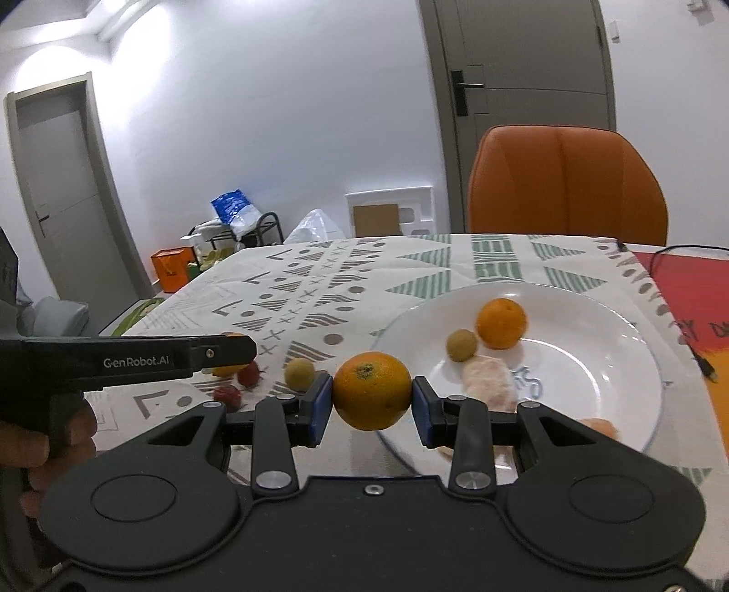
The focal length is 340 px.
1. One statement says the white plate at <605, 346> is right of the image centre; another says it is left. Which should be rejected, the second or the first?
The second
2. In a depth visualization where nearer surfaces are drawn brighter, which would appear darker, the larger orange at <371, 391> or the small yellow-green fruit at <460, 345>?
The small yellow-green fruit
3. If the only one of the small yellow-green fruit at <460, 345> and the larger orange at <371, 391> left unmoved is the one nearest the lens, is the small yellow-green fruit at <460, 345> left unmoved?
No
